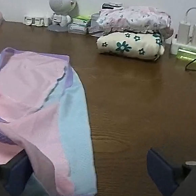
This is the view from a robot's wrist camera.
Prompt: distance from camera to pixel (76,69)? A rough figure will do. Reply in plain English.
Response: The distance between the lens and pixel (76,69) is 0.48m.

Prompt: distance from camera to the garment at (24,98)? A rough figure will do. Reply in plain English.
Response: The distance between the lens and the garment at (24,98) is 0.35m.

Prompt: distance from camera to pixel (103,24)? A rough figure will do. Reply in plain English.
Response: The distance between the lens and pixel (103,24) is 0.54m.

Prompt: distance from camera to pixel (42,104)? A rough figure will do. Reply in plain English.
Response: The distance between the lens and pixel (42,104) is 0.34m.

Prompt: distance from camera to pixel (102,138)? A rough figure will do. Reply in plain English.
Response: The distance between the lens and pixel (102,138) is 0.30m.

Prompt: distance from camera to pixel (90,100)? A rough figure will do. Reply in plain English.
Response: The distance between the lens and pixel (90,100) is 0.38m.

